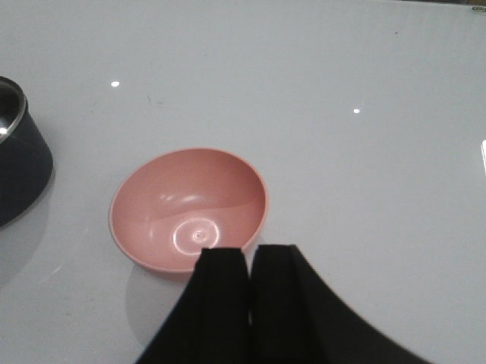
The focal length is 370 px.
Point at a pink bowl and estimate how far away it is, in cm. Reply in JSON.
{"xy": [191, 200], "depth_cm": 37.3}
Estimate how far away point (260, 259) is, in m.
0.103
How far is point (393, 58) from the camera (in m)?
0.574
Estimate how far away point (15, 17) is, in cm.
73.8
